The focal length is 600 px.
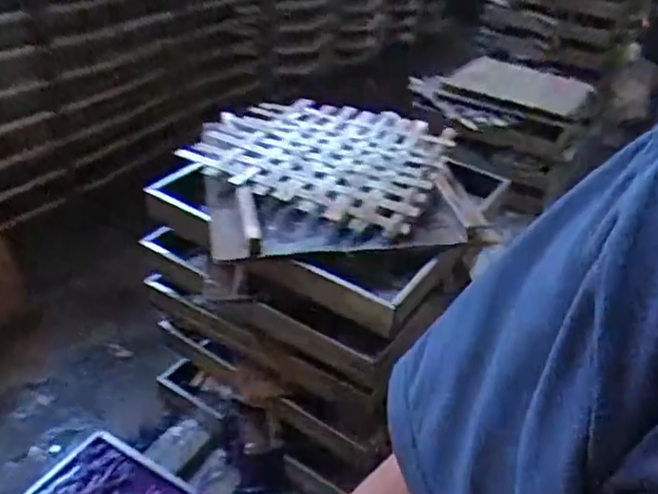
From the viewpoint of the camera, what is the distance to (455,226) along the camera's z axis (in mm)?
1085

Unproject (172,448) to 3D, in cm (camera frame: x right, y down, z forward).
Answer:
(-32.3, 41.5, 124.4)

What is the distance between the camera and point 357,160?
46.40 inches

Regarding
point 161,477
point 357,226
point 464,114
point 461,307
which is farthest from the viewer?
point 464,114

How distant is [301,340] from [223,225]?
0.819 ft

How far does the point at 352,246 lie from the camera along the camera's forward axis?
1007mm

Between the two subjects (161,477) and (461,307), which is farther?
(161,477)

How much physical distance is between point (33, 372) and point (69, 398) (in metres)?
0.131

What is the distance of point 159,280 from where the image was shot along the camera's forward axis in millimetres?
1198

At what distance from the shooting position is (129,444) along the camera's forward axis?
117.8 centimetres

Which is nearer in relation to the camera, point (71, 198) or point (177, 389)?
point (177, 389)

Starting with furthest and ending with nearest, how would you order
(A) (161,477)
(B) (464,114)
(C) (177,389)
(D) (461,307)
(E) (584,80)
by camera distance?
(E) (584,80)
(B) (464,114)
(C) (177,389)
(A) (161,477)
(D) (461,307)

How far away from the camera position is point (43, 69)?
155.9cm

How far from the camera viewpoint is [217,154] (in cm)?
112.8

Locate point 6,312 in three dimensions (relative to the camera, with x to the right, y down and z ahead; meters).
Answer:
(-1.003, 0.204, 1.876)

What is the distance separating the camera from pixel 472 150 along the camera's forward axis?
200.0 cm

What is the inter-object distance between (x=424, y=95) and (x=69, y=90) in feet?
3.879

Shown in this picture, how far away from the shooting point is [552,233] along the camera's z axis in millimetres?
237

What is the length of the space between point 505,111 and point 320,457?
4.543ft

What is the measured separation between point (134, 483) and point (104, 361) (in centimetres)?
92.0

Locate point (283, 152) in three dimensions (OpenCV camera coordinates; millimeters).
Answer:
(-88, -186, 1178)

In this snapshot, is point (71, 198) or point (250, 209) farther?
point (71, 198)

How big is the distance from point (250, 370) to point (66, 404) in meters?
0.930
